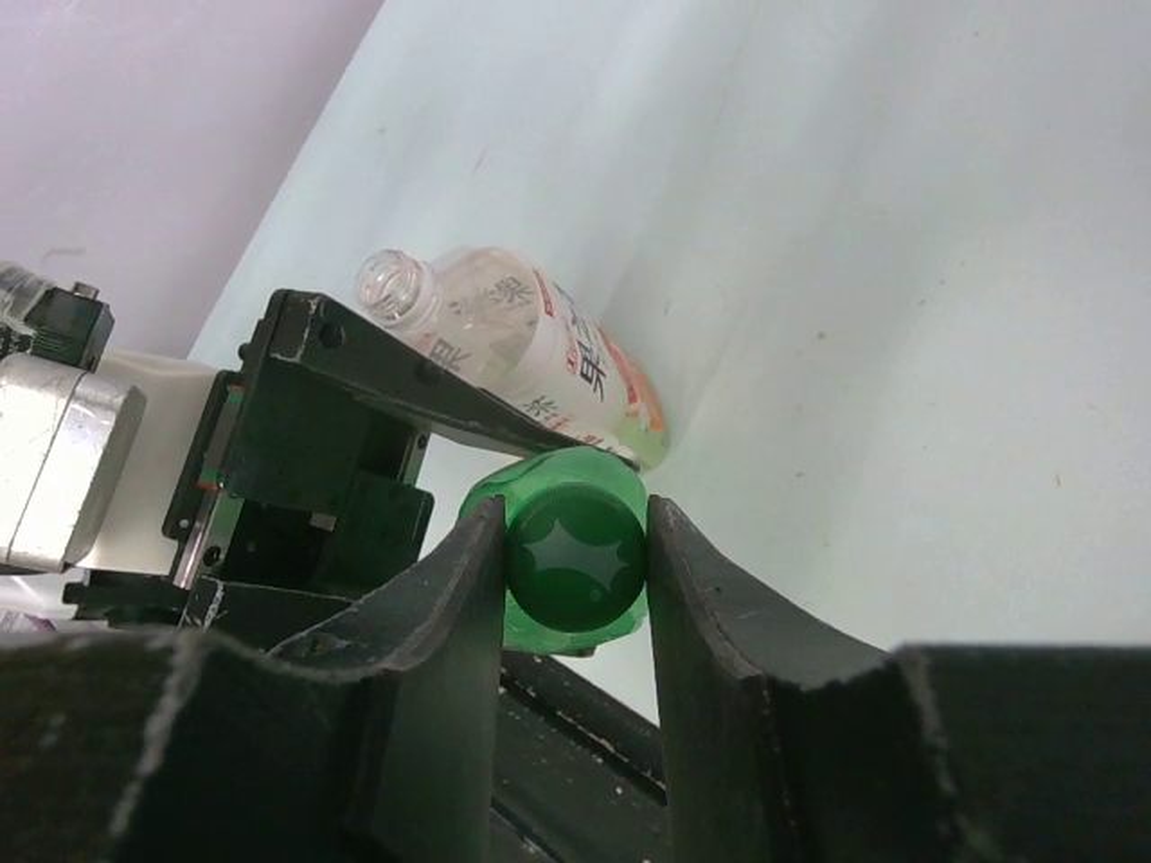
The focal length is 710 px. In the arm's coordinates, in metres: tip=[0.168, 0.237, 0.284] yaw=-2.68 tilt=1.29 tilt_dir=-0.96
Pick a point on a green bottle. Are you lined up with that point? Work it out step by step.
Green bottle: pixel (578, 502)
Going straight down, the gripper lands at: (577, 515)
Gap right in the picture: about 0.006 m
Gap up in the picture: about -0.001 m
Picture right, in the arm's axes = (cos(yaw), sin(yaw)) = (cos(-2.68), sin(-2.68)) = (-0.895, -0.445)
Picture up, in the arm's axes = (-sin(yaw), cos(yaw)) = (0.445, -0.895)
Move = gap right * picture right + gap up * picture up = 0.006 * (-0.895, -0.445) + (-0.001) * (0.445, -0.895) = (-0.006, -0.002) m
Target = tip + move = (0.168, 0.237) + (-0.006, -0.002) = (0.162, 0.235) m
Length of the move = sqrt((-0.006)^2 + (-0.002)^2) = 0.006 m
Lined up (within 0.02 m)? 0.006 < 0.02, so yes
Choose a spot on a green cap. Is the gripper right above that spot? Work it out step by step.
Green cap: pixel (578, 547)
Going straight down, the gripper lands at: (577, 515)
Gap right in the picture: about 0.005 m
Gap up in the picture: about -0.009 m
Picture right, in the arm's axes = (cos(yaw), sin(yaw)) = (cos(-2.68), sin(-2.68)) = (-0.895, -0.445)
Picture up, in the arm's axes = (-sin(yaw), cos(yaw)) = (0.445, -0.895)
Move = gap right * picture right + gap up * picture up = 0.005 * (-0.895, -0.445) + (-0.009) * (0.445, -0.895) = (-0.008, 0.006) m
Target = tip + move = (0.168, 0.237) + (-0.008, 0.006) = (0.160, 0.243) m
Length of the move = sqrt((-0.008)^2 + 0.006^2) = 0.010 m
Lined up (within 0.02 m)? 0.010 < 0.02, so yes
